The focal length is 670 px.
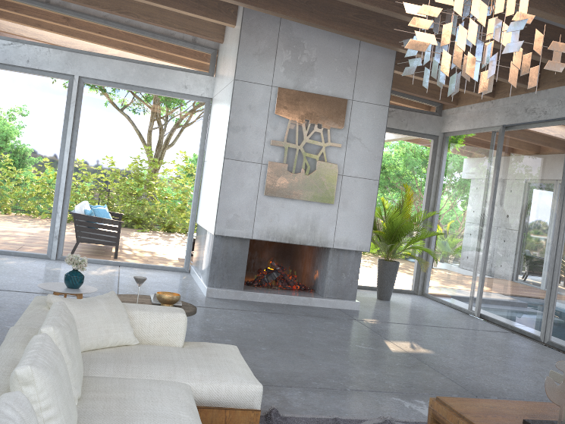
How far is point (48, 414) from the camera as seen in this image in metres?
2.38

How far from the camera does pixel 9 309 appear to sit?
245 inches

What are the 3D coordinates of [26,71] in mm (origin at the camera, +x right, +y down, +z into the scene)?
(-3620, -1990, 9653)

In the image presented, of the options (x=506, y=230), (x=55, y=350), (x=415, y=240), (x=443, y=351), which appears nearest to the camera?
(x=55, y=350)

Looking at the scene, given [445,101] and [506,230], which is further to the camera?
[445,101]

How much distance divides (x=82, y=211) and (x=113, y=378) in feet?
22.6

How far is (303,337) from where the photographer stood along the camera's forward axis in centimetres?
660

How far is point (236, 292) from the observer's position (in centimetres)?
837

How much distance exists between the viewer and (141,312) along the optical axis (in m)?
4.39

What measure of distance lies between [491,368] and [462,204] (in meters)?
4.31

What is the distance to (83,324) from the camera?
13.0ft

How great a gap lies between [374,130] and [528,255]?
8.39 feet

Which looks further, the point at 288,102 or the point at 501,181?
the point at 501,181

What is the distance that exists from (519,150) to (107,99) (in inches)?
233

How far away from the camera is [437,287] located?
10720 millimetres

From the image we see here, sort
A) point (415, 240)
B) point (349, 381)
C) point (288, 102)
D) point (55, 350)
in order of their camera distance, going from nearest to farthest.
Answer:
1. point (55, 350)
2. point (349, 381)
3. point (288, 102)
4. point (415, 240)

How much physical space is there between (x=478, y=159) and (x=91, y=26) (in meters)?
6.01

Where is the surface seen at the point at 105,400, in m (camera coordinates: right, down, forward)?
(-0.81, 0.87, 3.12)

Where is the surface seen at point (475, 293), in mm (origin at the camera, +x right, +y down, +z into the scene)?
(2769, 1162, 9547)

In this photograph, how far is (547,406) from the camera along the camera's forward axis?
12.6 feet

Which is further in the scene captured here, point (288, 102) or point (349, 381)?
point (288, 102)

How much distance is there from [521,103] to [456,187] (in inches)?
77.8

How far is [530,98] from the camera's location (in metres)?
8.65
